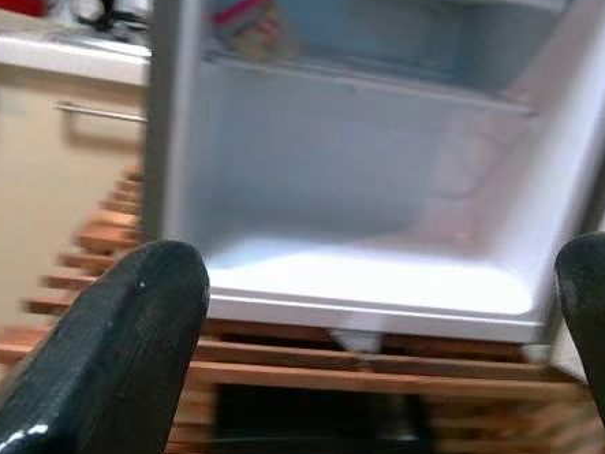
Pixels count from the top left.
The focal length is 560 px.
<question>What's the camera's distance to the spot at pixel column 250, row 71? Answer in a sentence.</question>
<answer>The distance from the camera to the spot at pixel column 250, row 71 is 0.608 metres.</answer>
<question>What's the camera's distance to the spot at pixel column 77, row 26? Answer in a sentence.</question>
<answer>The distance from the camera to the spot at pixel column 77, row 26 is 1.198 metres.</answer>
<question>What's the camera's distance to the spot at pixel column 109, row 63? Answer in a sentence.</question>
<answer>The distance from the camera to the spot at pixel column 109, row 63 is 0.819 metres.</answer>
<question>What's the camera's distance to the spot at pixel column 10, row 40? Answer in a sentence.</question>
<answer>The distance from the camera to the spot at pixel column 10, row 40 is 0.806 metres.</answer>
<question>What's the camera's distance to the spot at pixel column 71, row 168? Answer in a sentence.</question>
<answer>The distance from the camera to the spot at pixel column 71, row 168 is 0.886 metres.</answer>
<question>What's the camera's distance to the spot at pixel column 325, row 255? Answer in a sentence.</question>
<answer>The distance from the camera to the spot at pixel column 325, row 255 is 0.595 metres.</answer>
